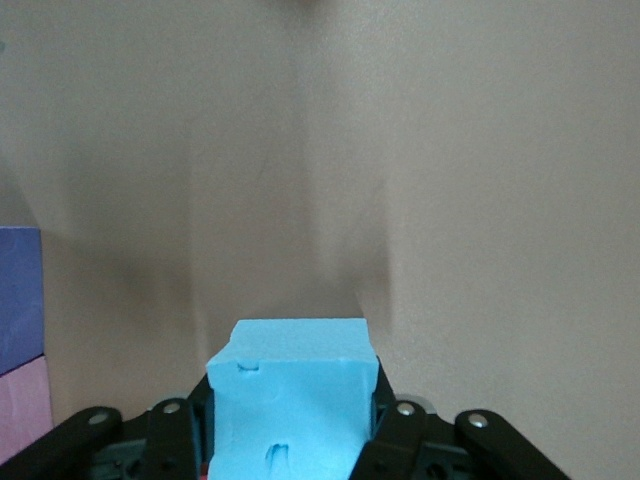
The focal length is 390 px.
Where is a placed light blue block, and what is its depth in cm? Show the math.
Pixel: (292, 382)
Opposite edges: (215, 399), (371, 399)
Size in pixels = 371 - 215 = 156 px
Actual size ≈ 5.1 cm
Depth = focal length · actual size / size in pixels = 390 · 5.1 / 156 = 12.7 cm
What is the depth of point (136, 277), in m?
0.18
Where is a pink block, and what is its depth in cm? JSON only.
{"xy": [25, 397], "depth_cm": 16.7}
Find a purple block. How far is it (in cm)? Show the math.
Pixel: (21, 252)
Opposite edges: (21, 364), (22, 227)
Size in pixels = √((22 - 21)² + (364 - 227)²) = 137 px
Actual size ≈ 5.9 cm
Depth = focal length · actual size / size in pixels = 390 · 5.9 / 137 = 16.8 cm
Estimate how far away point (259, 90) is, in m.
0.17
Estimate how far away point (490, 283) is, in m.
0.18
